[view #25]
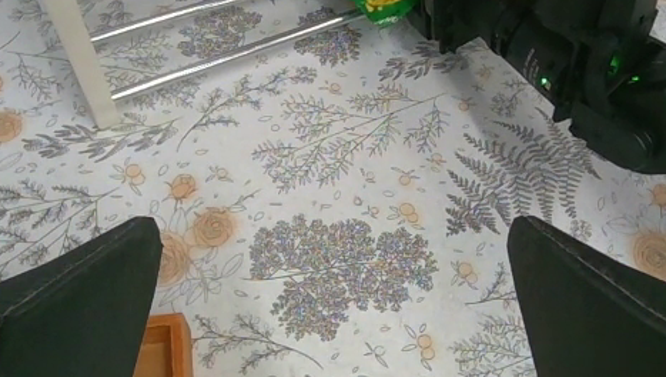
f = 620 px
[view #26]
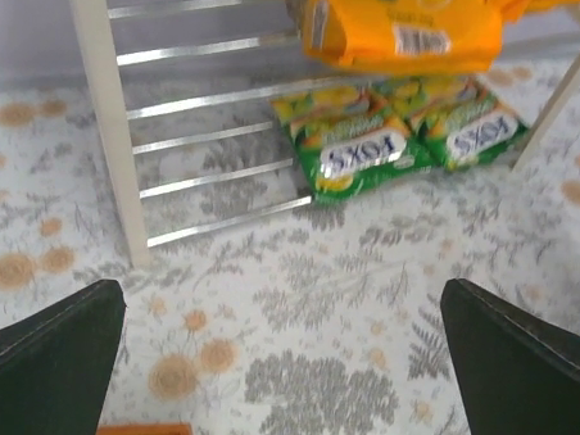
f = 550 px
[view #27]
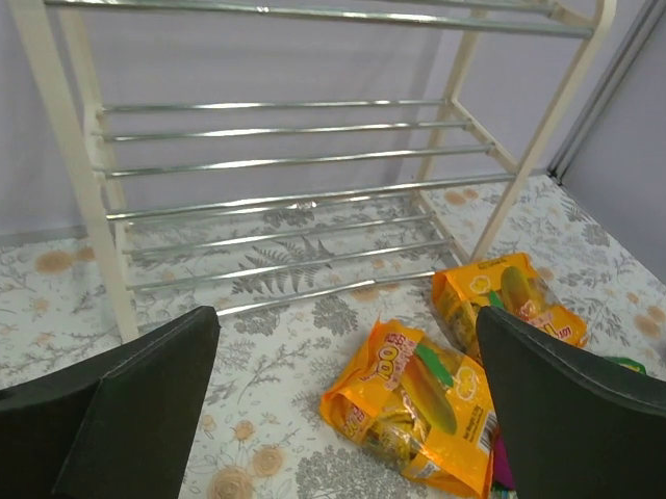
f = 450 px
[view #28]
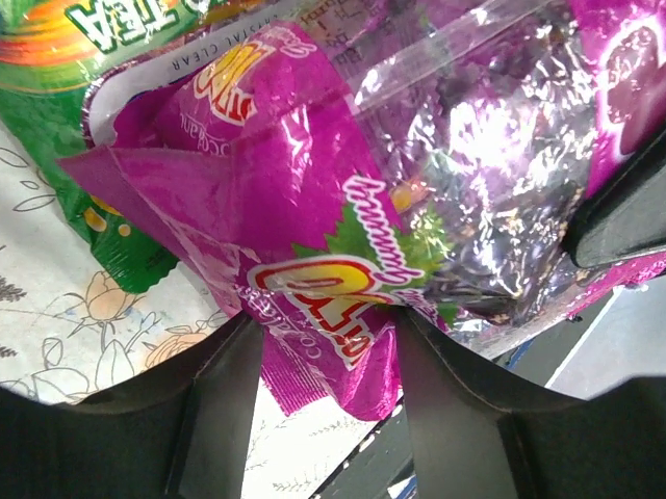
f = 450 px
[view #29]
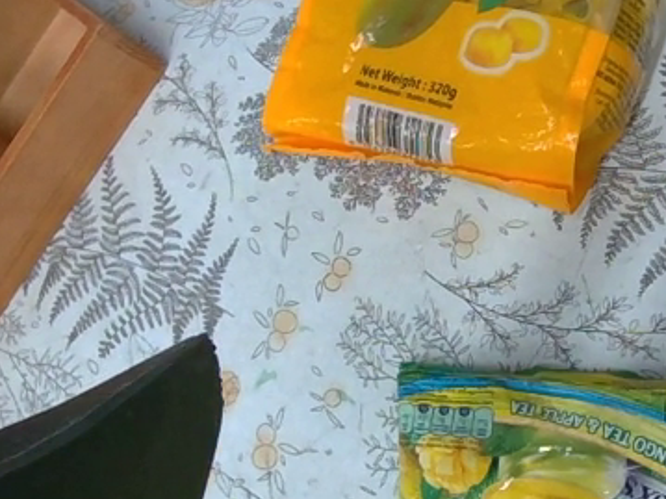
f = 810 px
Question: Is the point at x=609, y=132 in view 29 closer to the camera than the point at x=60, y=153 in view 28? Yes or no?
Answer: no

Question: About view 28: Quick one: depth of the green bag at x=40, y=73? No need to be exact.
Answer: about 0.11 m

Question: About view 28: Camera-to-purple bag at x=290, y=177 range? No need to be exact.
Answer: about 0.09 m

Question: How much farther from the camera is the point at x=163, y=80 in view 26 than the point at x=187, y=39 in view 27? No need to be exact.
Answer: 0.17 m

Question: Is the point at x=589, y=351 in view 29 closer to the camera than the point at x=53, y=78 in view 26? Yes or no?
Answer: yes

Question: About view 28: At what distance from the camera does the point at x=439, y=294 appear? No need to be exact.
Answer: about 0.12 m

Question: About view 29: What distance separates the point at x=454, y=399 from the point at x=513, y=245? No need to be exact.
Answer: about 0.07 m

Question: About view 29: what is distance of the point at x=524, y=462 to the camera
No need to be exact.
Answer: about 0.29 m

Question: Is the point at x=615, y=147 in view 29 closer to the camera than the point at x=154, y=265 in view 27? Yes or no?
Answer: yes

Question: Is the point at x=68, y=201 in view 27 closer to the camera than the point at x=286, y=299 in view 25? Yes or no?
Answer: no

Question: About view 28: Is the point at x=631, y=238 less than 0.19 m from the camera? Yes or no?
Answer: yes

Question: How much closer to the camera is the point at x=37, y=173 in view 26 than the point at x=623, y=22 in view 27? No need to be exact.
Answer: 0.15 m

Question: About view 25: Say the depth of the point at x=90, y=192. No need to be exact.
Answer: about 0.44 m

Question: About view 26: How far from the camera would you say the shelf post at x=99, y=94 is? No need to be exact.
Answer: about 0.34 m

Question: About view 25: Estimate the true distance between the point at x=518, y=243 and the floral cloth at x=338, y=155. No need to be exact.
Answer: about 0.33 m

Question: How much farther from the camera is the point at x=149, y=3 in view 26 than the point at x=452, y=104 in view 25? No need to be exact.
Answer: 0.12 m

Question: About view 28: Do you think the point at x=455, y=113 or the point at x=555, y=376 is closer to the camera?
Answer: the point at x=455, y=113

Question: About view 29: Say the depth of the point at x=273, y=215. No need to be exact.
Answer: about 0.39 m

